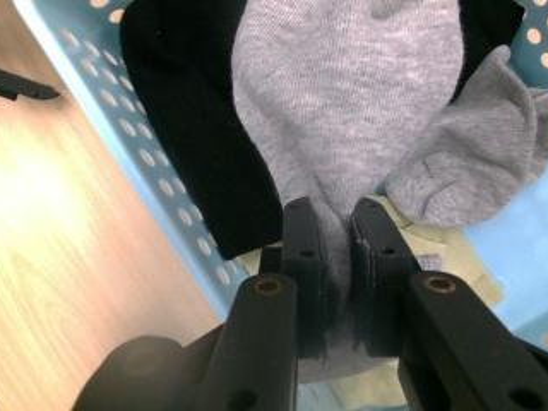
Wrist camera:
distance the grey sock at pixel (346, 103) and the surface at (148, 36)
A rough figure will do. Answer in a sentence.
It's about 13 centimetres.
distance the surface at (160, 17) and the surface at (387, 84)
A rough figure will do. Answer in a sentence.
It's about 14 centimetres.
distance the surface at (475, 201) and the surface at (43, 204)
A rough figure will do. Answer in a sentence.
It's about 26 centimetres.
distance the surface at (435, 391) and the surface at (410, 170)
A rough figure will do. Answer in a sentence.
It's about 16 centimetres.
